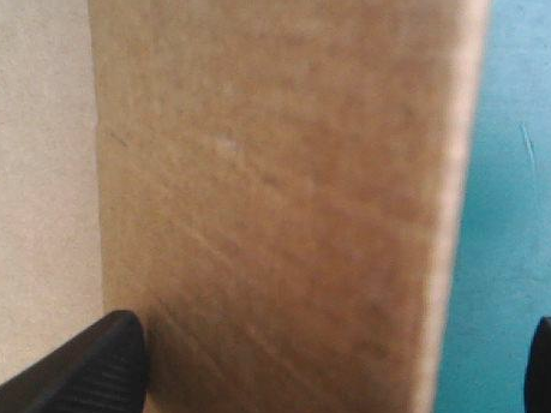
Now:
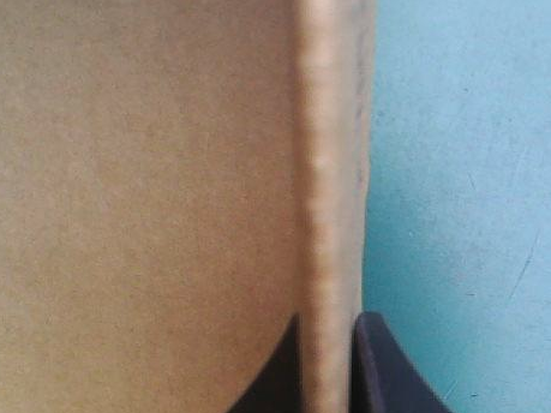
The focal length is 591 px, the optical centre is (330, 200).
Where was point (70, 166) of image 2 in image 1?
out of view
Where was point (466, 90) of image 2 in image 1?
out of view
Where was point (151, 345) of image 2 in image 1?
out of view
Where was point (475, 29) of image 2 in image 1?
out of view
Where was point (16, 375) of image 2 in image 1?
out of view
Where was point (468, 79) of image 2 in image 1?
out of view
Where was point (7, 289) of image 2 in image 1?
out of view
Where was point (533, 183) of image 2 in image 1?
out of view
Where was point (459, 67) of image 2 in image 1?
out of view
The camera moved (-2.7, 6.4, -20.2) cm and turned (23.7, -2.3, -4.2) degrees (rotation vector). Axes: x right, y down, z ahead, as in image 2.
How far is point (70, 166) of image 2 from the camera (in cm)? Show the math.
Match in image 1: out of view, so can't triangulate
Depth by eye ~ 17.1 cm
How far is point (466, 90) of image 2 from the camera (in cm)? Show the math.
Match in image 1: out of view, so can't triangulate
Depth by eye ~ 35.7 cm
